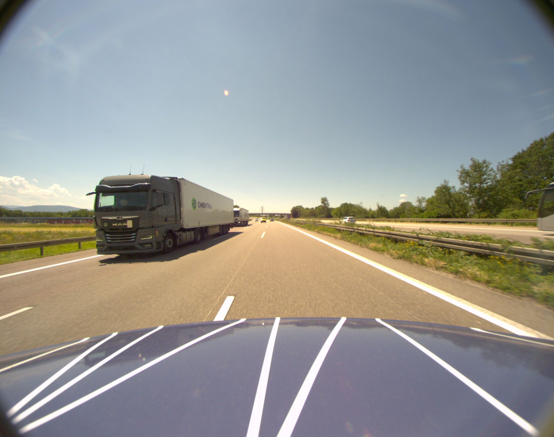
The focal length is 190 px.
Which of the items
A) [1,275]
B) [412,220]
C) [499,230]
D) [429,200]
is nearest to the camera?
[1,275]

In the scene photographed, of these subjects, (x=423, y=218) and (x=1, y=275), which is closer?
(x=1, y=275)

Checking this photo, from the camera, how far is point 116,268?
285 inches

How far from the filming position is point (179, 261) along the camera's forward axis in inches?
322

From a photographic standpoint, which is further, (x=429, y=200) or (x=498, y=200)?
(x=429, y=200)

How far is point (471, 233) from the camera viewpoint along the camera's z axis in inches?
618

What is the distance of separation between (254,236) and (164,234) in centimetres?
906

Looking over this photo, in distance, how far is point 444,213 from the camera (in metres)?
31.2

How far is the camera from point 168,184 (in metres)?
9.94

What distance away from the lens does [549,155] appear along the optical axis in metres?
36.1

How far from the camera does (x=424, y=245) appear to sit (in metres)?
7.02

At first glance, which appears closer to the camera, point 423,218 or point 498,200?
point 498,200

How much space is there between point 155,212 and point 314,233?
13.6 metres

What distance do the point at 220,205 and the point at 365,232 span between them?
12813 mm

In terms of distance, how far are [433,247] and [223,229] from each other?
17005 mm

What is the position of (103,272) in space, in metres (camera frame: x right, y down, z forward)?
(-6.03, 1.80, 6.70)

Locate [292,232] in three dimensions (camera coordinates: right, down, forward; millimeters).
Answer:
(1560, 1246, 20968)

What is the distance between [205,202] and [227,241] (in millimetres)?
3376

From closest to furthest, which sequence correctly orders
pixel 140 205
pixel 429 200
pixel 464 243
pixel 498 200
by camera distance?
pixel 464 243 → pixel 140 205 → pixel 498 200 → pixel 429 200

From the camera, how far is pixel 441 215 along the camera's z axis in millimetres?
32387

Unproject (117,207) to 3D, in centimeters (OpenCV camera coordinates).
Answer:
(-773, -62, 938)

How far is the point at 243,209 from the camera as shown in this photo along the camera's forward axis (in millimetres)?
44090

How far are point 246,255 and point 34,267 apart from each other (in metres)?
8.64
